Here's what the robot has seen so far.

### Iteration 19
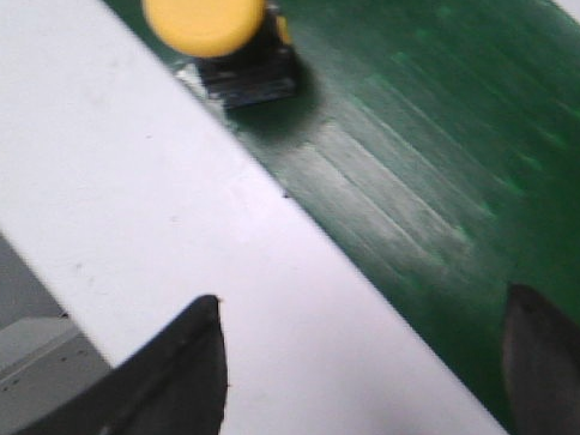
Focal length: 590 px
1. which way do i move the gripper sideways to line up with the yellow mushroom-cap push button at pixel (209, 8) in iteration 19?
left

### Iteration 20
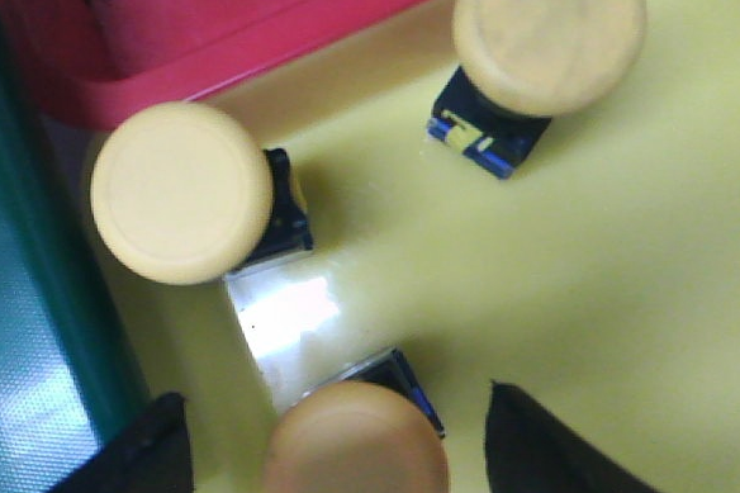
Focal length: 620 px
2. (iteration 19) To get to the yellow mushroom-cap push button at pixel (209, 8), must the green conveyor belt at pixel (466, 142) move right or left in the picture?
left
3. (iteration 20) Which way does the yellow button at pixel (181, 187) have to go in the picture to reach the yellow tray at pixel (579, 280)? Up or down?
down
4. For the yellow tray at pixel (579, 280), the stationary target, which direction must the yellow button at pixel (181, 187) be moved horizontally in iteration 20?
right
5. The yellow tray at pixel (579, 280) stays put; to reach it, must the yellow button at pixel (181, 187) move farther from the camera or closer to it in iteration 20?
farther
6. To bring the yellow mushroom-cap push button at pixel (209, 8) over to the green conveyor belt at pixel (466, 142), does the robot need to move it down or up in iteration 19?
down
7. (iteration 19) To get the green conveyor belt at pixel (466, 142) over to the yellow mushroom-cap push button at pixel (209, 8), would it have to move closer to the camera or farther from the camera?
closer
